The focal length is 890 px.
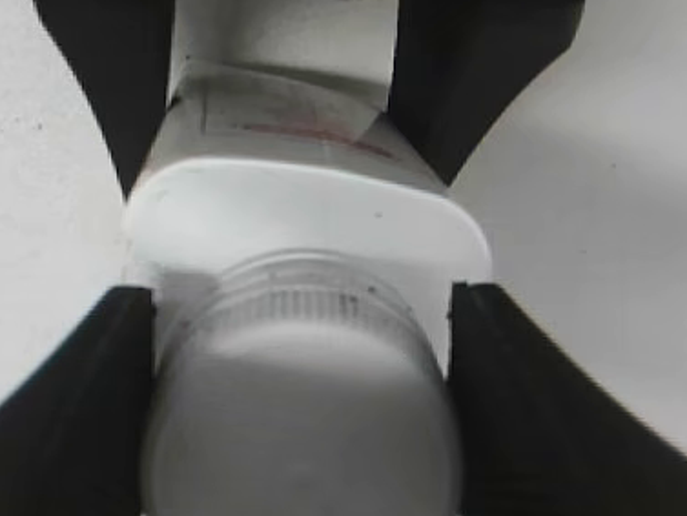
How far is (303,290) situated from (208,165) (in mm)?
25

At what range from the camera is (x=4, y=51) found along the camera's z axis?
0.212 meters

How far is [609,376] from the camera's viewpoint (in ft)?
0.840

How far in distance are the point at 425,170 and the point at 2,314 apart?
0.132 metres

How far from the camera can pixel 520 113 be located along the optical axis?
0.232m

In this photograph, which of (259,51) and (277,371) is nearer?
(277,371)

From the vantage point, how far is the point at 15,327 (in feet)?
0.756

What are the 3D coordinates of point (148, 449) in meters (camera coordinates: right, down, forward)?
(-0.023, 0.022, 0.108)

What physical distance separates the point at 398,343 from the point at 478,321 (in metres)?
0.010

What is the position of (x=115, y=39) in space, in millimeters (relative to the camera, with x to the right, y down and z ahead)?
(-39, -37, 150)

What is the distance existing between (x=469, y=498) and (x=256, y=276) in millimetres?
38

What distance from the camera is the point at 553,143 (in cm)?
23.5

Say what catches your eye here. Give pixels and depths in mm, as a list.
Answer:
- white ribbed cap [299, 465]: 108 mm

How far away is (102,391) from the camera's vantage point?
0.306 feet

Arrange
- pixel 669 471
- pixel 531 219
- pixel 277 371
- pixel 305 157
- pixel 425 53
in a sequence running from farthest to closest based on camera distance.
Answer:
pixel 531 219
pixel 425 53
pixel 305 157
pixel 277 371
pixel 669 471

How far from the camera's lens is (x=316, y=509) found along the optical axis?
0.109 meters

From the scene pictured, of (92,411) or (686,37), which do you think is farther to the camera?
(686,37)

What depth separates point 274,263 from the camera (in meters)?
0.122
